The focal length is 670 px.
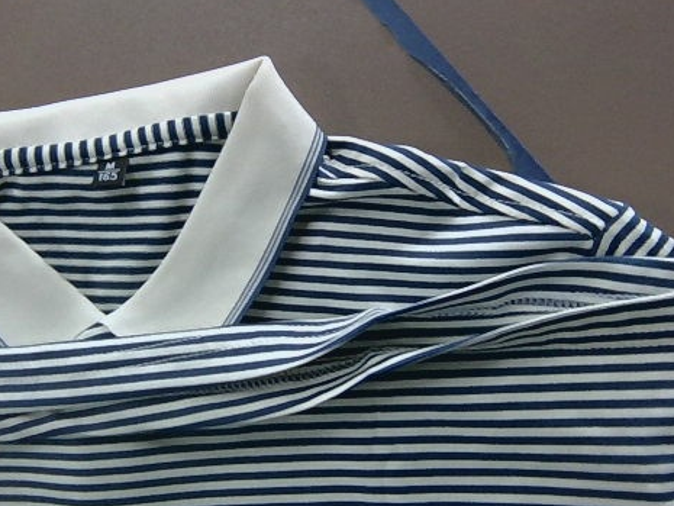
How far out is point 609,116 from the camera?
0.27 m

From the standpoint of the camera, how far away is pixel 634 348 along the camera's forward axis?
254mm

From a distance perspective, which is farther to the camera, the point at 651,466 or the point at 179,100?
the point at 179,100

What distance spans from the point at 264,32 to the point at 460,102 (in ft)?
0.29

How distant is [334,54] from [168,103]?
0.07m

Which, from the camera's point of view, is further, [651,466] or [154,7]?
[154,7]

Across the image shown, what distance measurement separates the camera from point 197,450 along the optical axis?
26.8cm

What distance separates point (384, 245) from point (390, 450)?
7.9 centimetres

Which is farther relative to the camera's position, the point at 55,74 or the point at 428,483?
the point at 55,74

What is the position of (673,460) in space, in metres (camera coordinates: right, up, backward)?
(0.120, -0.074, -0.247)

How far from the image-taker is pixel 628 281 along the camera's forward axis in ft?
0.82

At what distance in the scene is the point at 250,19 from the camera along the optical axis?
28.6 centimetres

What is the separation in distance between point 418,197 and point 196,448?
0.13 meters

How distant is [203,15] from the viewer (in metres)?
0.29

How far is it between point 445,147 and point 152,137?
0.12m

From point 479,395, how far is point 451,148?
9.7 cm

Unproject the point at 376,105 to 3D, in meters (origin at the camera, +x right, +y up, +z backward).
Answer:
(0.016, 0.061, -0.278)

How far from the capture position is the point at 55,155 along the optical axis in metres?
0.28

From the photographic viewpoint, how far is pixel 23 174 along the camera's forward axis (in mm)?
282

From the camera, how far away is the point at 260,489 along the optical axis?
0.870 ft

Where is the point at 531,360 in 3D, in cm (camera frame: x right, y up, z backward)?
(7.3, -4.1, -25.8)
